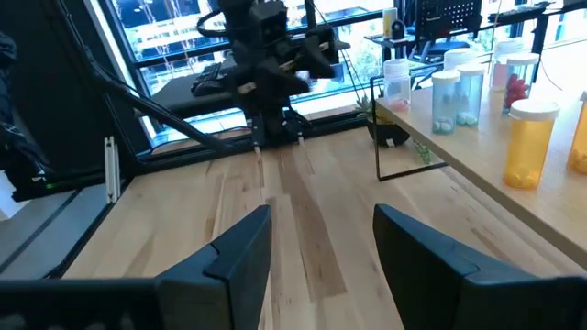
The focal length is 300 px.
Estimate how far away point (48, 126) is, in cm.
67.6
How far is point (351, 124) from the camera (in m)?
0.735
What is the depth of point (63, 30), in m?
0.555
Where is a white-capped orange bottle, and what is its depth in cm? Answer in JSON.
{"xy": [535, 114], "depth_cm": 18.9}
